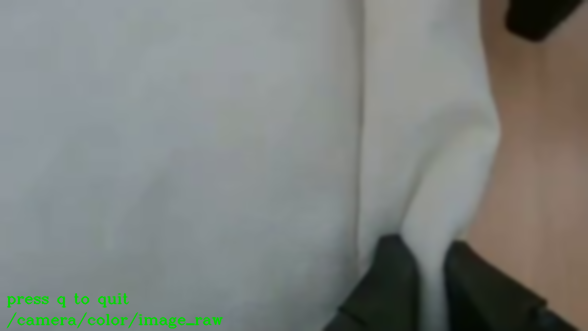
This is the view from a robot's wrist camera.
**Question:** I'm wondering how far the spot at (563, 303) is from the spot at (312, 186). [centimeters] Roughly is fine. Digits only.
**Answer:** 7

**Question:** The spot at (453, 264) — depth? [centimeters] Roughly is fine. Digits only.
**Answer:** 9

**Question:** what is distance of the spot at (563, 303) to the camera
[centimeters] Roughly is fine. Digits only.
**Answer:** 11

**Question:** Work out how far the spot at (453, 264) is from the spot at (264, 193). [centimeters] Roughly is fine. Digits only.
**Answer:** 4

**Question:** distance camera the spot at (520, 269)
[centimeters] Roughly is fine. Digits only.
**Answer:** 11

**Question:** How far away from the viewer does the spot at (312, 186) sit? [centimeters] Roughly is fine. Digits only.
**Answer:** 11

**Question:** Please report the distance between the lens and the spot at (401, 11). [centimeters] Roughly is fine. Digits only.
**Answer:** 12

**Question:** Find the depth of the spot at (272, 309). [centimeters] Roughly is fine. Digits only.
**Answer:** 11

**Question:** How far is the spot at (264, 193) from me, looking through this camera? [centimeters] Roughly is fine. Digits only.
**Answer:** 11

